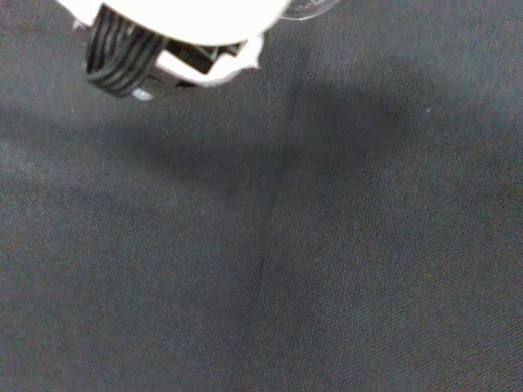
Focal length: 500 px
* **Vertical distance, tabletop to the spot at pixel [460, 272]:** 0.0 cm.
